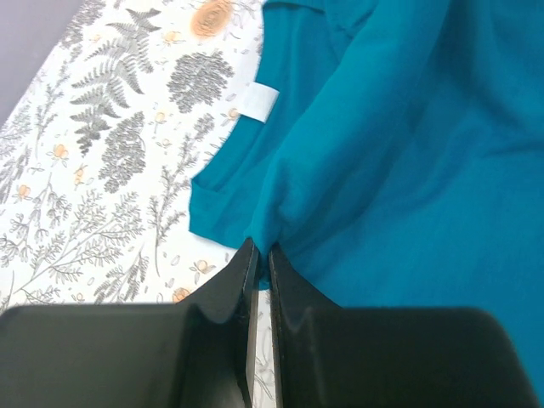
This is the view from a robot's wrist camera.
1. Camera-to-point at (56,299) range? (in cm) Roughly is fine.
28 centimeters
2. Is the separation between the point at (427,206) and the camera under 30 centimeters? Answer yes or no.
yes
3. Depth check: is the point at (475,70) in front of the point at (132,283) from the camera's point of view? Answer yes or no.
yes
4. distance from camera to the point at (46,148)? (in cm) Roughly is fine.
33 centimeters
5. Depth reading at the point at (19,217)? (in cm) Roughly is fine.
33 centimeters
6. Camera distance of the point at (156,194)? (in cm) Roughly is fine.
27 centimeters
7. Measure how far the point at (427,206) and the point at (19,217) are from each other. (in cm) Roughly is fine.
36 centimeters
